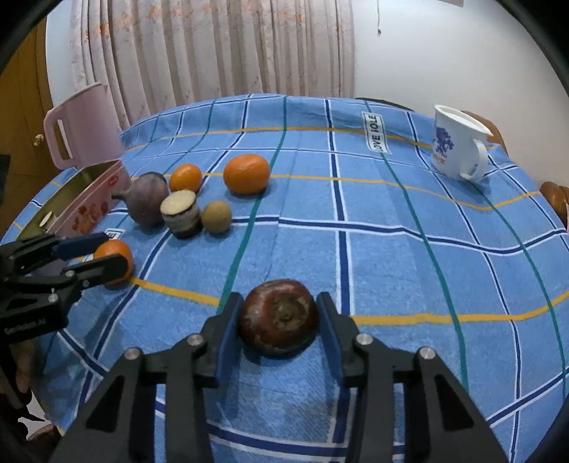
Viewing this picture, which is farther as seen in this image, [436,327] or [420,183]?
[420,183]

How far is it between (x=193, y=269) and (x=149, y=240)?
0.065 metres

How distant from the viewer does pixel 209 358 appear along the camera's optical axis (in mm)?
69

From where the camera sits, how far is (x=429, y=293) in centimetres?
11.7

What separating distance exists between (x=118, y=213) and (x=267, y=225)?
194 mm

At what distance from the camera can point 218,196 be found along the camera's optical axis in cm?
21.6

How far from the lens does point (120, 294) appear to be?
0.443ft

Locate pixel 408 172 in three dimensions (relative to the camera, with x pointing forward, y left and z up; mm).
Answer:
(239, -173, 94)

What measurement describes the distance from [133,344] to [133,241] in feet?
0.349

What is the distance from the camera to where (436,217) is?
174 millimetres

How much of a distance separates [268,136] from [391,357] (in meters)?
0.347

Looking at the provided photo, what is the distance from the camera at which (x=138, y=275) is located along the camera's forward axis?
14.9 cm

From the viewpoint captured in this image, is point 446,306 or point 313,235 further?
point 313,235

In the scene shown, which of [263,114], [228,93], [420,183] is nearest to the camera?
[420,183]

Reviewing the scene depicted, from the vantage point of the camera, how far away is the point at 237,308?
10.4 cm

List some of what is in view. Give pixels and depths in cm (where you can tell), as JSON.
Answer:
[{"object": "cloth-covered table", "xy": [391, 249], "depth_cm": 14.8}, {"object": "pink jug", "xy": [82, 130]}, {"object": "tin box", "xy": [89, 199]}, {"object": "dark red-brown round fruit", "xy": [278, 322], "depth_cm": 9.9}]

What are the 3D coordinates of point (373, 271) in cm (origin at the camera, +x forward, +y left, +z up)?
(13.7, -6.5, -1.9)

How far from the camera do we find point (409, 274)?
0.431 feet
